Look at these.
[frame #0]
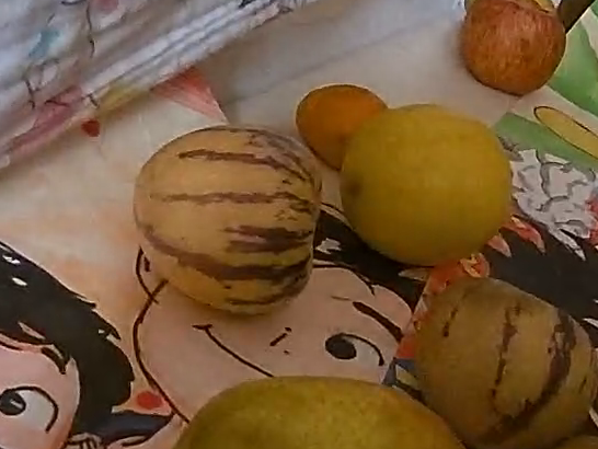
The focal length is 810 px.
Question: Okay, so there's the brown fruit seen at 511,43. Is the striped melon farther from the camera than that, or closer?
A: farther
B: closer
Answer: B

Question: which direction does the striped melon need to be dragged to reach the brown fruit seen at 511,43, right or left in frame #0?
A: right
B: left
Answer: A

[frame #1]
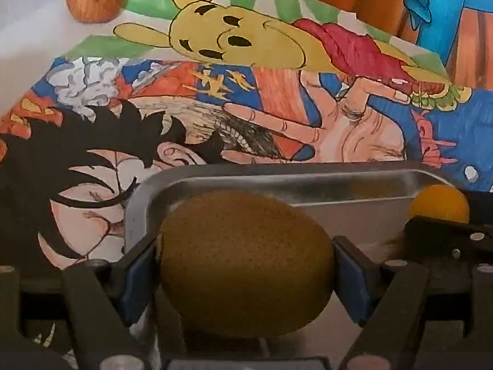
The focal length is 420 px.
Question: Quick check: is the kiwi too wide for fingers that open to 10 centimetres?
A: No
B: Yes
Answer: A

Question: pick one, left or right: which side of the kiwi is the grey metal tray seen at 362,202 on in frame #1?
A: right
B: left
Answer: A

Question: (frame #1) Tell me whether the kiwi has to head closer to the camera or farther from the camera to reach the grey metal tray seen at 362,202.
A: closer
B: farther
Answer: B

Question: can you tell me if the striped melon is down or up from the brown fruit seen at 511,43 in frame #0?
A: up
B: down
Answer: B

